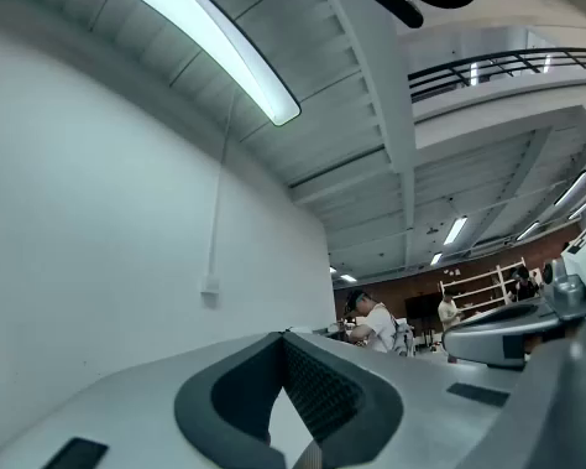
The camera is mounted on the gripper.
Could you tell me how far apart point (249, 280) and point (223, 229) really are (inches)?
14.2 inches
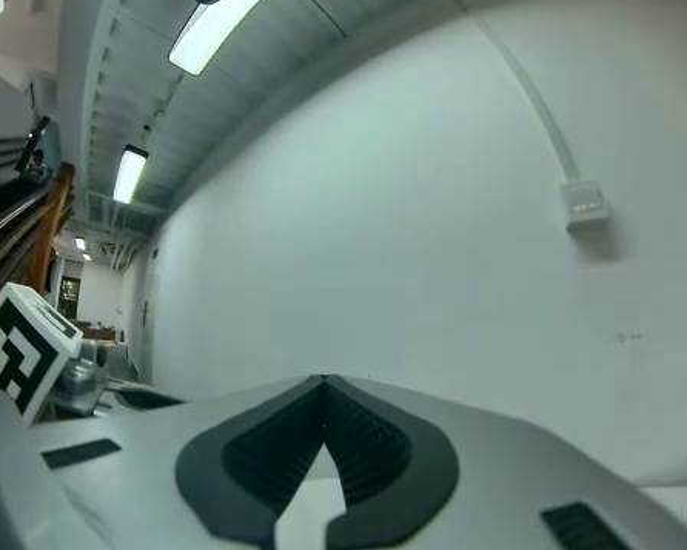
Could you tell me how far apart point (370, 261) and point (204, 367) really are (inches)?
45.7 inches
